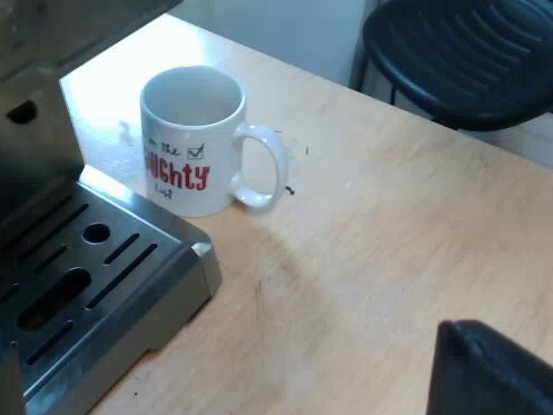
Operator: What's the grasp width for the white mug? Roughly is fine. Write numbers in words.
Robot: ten centimetres
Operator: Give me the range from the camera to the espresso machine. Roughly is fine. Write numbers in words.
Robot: forty-three centimetres
